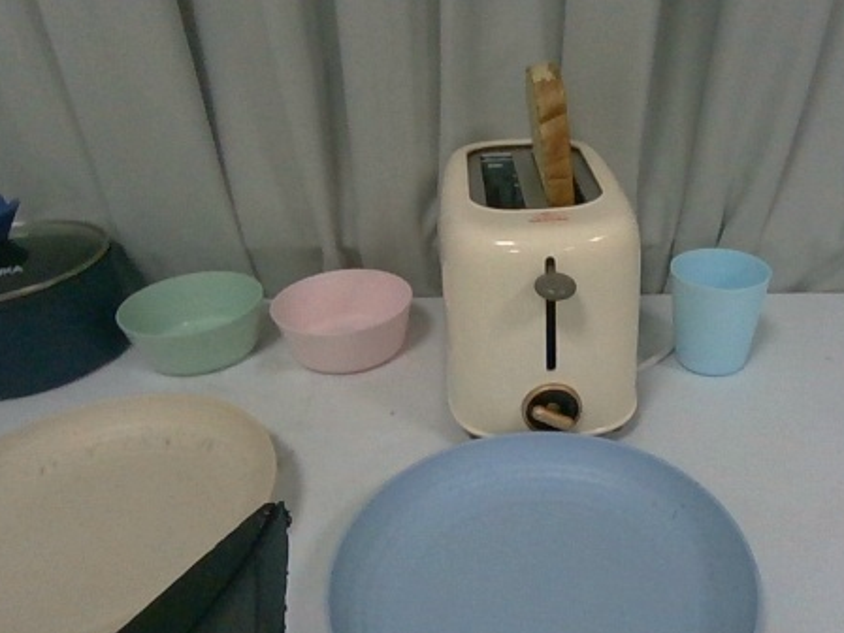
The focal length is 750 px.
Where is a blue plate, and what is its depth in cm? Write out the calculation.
Pixel: (543, 600)
Edges: (328, 604), (760, 604)
Size in pixels = 760 − 328 = 432 px
Physical size ≈ 22.0 cm
Distance = focal length × physical size ÷ size in pixels = 750 × 22.0 ÷ 432 = 38.2 cm
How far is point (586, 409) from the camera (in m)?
0.504
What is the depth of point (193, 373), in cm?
62.4
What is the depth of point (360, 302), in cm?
68.6
